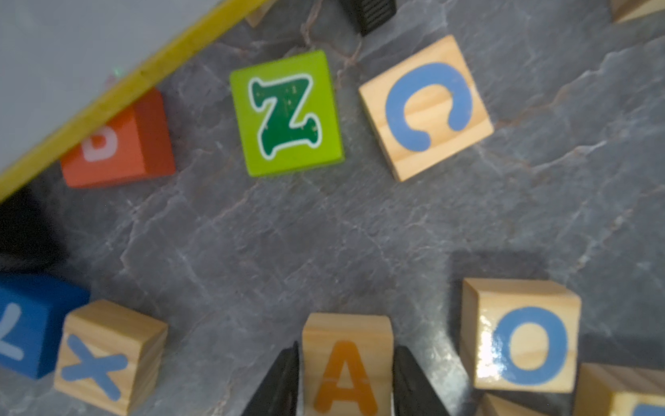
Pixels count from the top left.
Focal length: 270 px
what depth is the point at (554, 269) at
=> about 9.2 cm
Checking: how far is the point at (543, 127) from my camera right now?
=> about 8.8 cm
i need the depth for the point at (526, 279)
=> about 9.3 cm
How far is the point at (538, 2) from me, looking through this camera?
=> about 8.5 cm
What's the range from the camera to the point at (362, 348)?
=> about 8.5 cm
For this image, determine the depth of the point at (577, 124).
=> about 8.7 cm
